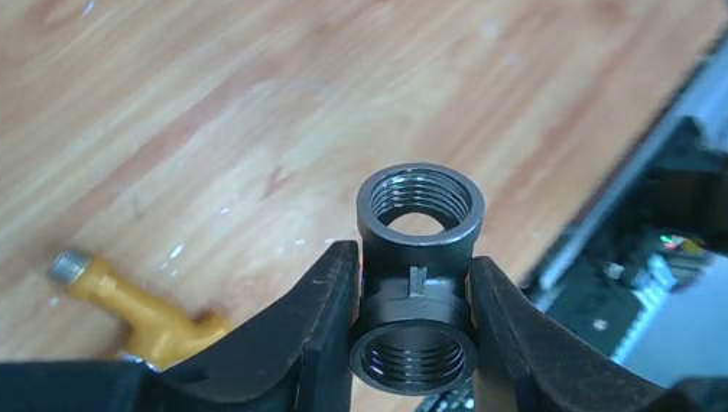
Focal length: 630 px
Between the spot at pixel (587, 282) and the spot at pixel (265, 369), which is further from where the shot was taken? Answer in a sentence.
In terms of distance to the camera, between the spot at pixel (265, 369) and the spot at pixel (587, 282) the larger belongs to the spot at pixel (587, 282).
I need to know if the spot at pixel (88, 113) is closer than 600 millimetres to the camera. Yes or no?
Yes
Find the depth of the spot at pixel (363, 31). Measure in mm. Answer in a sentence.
The depth at the spot at pixel (363, 31) is 436 millimetres.
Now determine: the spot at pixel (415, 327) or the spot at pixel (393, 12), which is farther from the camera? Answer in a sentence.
Of the pair the spot at pixel (415, 327) and the spot at pixel (393, 12), the one farther out is the spot at pixel (393, 12).
